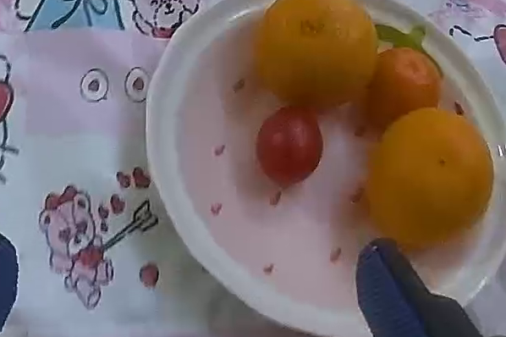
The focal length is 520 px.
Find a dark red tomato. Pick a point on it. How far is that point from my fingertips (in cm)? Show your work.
Where the fingertips would meet: at (184, 242), depth ≈ 13.1 cm
Dark red tomato: at (288, 137), depth ≈ 23.8 cm
Ahead = object depth - fingertip depth = 23.8 - 13.1 = 10.7 cm
Right of the fingertips ≈ 4.8 cm
Down from the fingertips ≈ -2.0 cm
Total distance = √(ahead² + right² + down²) = √(10.7² + 4.8² + (-2.0)²) = 11.9 cm
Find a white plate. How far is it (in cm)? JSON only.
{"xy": [283, 248], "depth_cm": 23.3}
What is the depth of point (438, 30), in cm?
28.0
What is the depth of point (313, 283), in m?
0.222
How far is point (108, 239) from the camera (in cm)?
22.3
